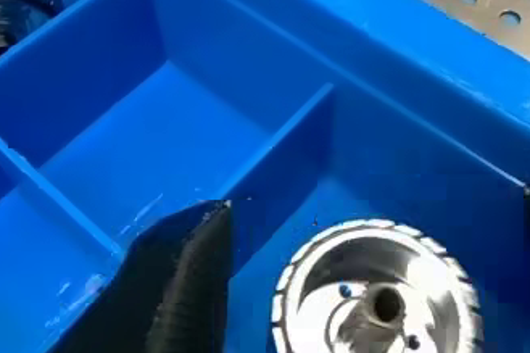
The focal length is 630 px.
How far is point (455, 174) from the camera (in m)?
0.122
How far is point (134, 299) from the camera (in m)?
0.073
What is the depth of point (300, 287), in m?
0.118
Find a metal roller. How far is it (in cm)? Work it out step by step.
Position in the image: (376, 316)
Opposite edges: (273, 327), (482, 327)
Span in the image = 482 - 273 = 209 px
Real span: about 3.8 cm
Distance from the camera = focal length * real span / span in the image = 630 * 3.8 / 209 = 11.5 cm
